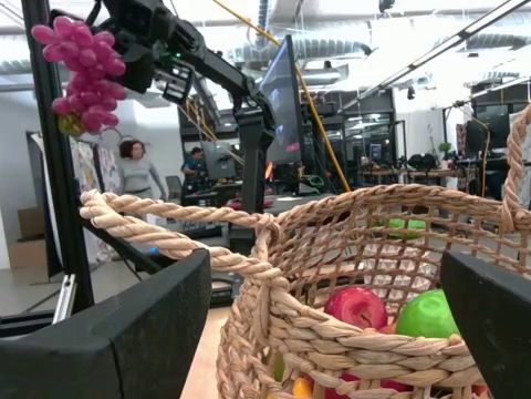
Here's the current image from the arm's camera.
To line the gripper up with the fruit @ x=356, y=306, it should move 5.7 centimeters right and 20.3 centimeters down.
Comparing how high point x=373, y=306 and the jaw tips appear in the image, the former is lower.
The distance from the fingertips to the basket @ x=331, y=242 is 32.0 centimeters.
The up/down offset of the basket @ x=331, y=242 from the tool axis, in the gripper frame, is 13.8 centimeters down.
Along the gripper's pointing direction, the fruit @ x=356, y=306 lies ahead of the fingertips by 25.2 centimeters.
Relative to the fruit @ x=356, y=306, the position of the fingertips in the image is higher.
